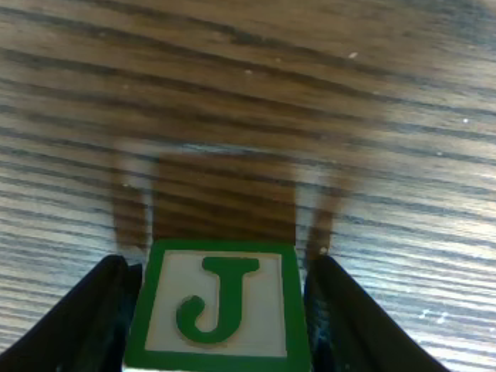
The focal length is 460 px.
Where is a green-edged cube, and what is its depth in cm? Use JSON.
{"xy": [219, 323], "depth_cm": 7.9}
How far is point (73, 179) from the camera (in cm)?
9.2
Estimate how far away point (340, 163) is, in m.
0.09
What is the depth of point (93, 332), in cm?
6.8
